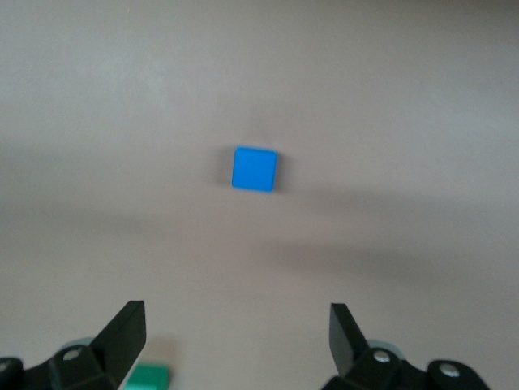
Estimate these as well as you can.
Assuming the lens faces north, is the blue cube at pixel column 255, row 169 east or west of the green cube at pixel column 149, row 378? Answer: east
If the camera turned away from the green cube at pixel column 149, row 378 by mistake, from which edge of the view would the green cube at pixel column 149, row 378 leave, right or left? Answer: left
